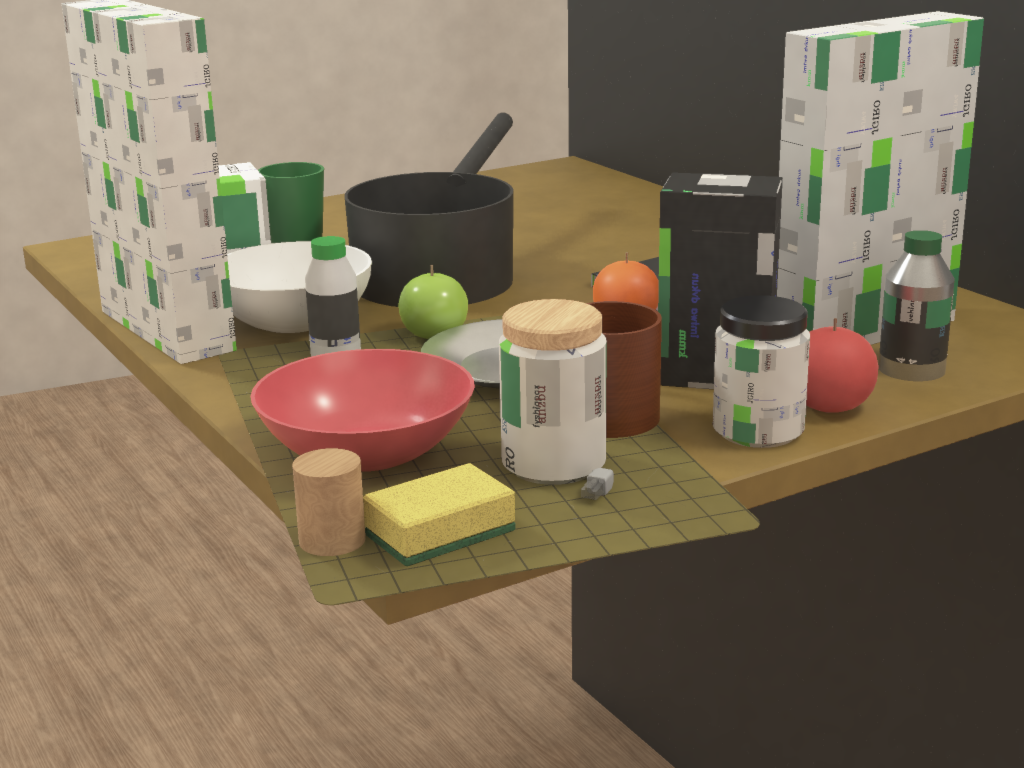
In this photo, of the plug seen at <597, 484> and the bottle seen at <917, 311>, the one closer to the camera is the plug.
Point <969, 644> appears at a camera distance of 1.55 meters.
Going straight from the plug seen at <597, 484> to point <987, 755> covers 0.77 meters.
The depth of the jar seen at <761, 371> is 1.09 meters.
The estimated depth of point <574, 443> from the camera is 1.05 meters.
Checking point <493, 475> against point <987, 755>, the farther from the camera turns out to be point <987, 755>.
